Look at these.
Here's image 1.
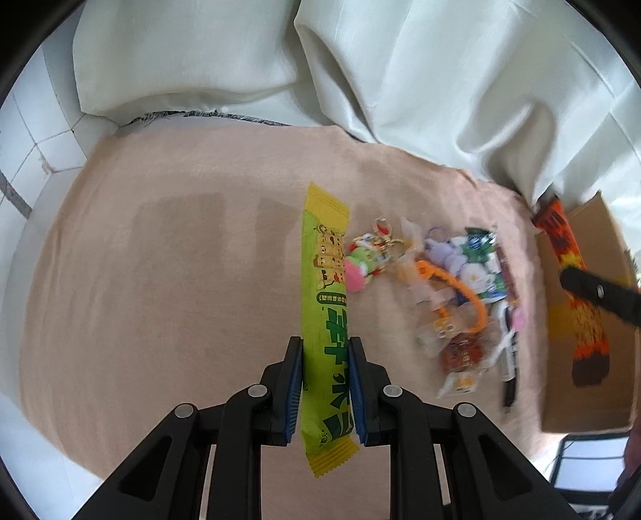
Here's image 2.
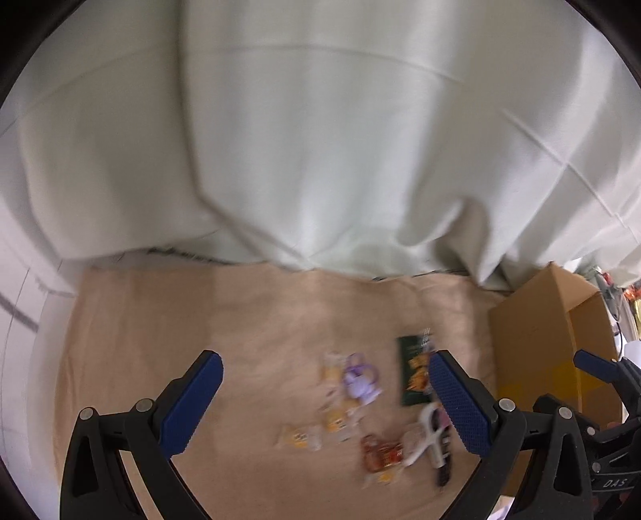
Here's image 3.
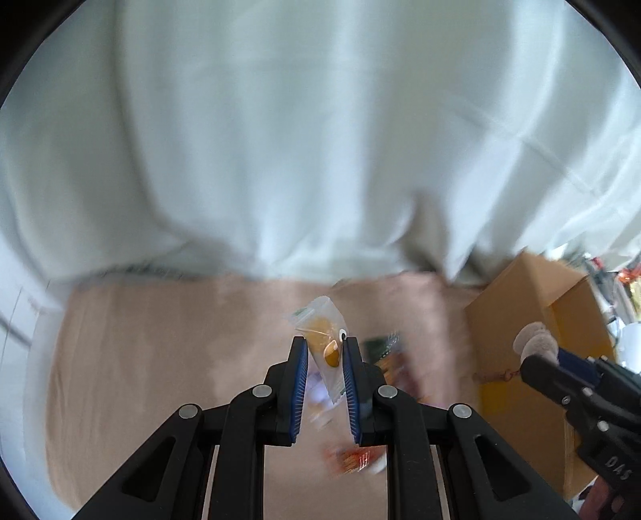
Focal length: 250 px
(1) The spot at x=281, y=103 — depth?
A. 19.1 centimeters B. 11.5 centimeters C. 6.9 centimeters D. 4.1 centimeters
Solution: A
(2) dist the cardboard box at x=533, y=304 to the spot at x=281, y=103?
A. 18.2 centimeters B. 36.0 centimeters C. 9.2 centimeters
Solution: B
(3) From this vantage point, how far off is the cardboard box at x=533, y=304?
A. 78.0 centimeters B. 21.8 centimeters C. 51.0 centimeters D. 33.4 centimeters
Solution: B
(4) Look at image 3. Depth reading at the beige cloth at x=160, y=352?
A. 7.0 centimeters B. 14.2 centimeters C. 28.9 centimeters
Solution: C
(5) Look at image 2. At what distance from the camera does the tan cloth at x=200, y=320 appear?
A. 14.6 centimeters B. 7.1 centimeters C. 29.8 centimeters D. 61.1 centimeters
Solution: C
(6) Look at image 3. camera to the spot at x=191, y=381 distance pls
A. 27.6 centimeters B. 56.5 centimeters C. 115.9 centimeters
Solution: A
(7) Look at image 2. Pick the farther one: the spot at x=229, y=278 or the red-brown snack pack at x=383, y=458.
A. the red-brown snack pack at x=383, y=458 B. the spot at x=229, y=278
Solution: B
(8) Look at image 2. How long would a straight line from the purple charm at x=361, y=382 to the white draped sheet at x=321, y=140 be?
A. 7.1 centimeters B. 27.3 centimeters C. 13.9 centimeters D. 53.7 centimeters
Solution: B
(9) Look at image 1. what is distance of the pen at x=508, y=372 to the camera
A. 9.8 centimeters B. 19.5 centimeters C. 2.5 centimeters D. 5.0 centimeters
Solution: B
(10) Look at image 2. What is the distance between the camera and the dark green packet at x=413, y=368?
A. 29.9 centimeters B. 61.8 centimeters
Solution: A
